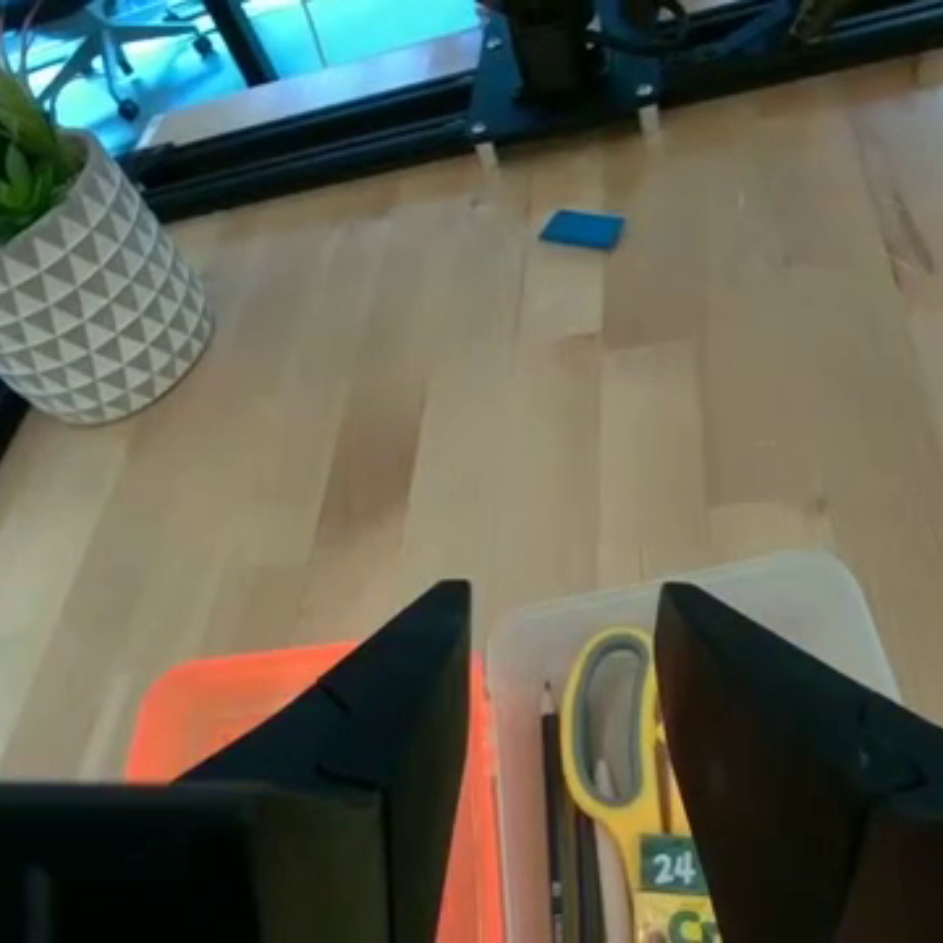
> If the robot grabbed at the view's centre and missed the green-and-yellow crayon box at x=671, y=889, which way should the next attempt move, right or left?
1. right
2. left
1. right
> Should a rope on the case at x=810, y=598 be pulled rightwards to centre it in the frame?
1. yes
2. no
2. no
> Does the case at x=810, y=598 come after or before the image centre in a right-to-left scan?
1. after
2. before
2. before
